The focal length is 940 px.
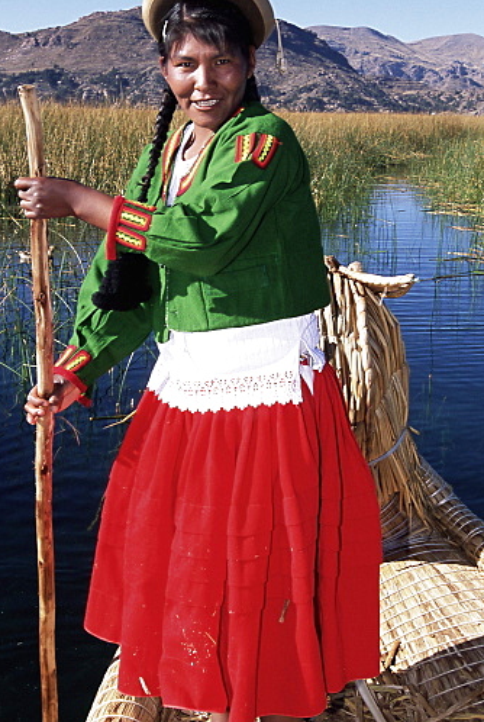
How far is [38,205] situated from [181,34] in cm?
41

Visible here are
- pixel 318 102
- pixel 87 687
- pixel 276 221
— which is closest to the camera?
pixel 276 221

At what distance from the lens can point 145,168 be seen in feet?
6.38

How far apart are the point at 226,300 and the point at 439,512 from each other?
1748 mm

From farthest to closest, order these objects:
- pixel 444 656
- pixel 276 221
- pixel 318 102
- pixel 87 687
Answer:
1. pixel 318 102
2. pixel 87 687
3. pixel 444 656
4. pixel 276 221

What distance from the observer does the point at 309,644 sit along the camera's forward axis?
5.67ft

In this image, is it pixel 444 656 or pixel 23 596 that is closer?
pixel 444 656

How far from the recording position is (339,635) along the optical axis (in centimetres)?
182

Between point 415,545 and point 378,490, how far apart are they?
8.4 inches

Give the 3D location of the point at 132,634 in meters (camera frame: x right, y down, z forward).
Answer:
(-0.21, 0.52, 1.83)

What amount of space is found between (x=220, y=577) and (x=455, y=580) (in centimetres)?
135

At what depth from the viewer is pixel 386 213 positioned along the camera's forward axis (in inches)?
478

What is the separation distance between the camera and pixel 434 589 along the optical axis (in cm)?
283

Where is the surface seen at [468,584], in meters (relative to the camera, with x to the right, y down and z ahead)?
(0.67, 0.65, 2.82)

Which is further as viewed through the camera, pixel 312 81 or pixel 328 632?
pixel 312 81

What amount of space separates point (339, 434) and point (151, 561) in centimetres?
43

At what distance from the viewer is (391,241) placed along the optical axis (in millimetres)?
9842

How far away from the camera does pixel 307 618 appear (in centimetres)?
173

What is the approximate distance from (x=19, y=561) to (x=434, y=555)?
1637 mm

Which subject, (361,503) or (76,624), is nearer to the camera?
(361,503)

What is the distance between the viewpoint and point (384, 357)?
9.63 ft

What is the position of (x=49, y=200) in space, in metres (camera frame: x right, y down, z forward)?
(-0.34, -0.29, 1.68)

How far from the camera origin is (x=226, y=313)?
1.72 metres
